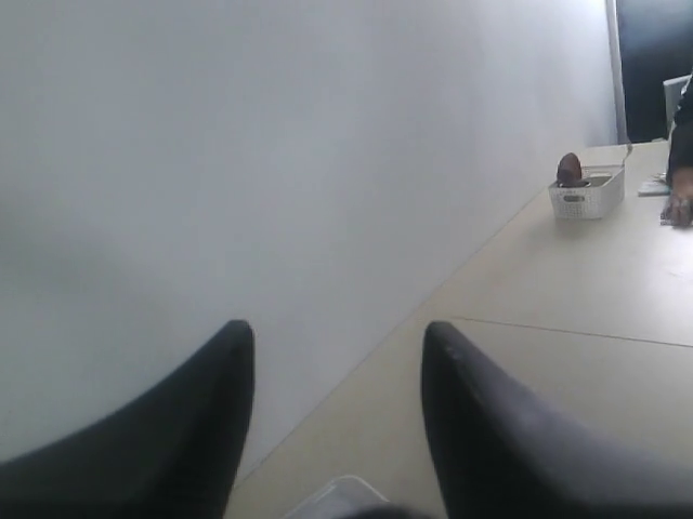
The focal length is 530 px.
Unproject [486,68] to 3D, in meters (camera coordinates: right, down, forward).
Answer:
(0.305, -0.357, 1.147)

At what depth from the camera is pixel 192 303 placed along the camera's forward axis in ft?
2.184

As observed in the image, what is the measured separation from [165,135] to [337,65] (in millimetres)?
313

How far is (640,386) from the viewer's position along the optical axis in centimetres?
71.9

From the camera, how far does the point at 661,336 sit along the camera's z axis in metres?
0.799

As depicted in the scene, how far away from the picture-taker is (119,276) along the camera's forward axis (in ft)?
1.954

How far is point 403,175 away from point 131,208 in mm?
511

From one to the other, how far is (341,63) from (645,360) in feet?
2.037

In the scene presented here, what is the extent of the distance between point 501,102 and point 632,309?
0.546 metres

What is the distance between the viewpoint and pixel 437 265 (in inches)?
42.49

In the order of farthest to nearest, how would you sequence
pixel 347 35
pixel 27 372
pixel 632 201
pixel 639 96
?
pixel 639 96 > pixel 632 201 > pixel 347 35 > pixel 27 372

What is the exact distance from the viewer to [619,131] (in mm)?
1767

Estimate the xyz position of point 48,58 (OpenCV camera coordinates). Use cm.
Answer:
(-29.1, -17.4, 53.0)

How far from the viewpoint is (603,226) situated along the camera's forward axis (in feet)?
3.939

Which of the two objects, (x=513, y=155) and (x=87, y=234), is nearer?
(x=87, y=234)

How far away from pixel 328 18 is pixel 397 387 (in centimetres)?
58.9

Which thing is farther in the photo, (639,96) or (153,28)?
(639,96)

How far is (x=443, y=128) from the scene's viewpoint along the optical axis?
3.436ft

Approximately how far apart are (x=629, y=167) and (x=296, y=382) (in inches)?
46.76

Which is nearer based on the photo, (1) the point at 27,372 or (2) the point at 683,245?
(1) the point at 27,372

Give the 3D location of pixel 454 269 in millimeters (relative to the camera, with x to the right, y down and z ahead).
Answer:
(231, 72, 1121)

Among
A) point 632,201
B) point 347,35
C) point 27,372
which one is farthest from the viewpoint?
point 632,201

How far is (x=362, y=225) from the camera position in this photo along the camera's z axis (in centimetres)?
89.3
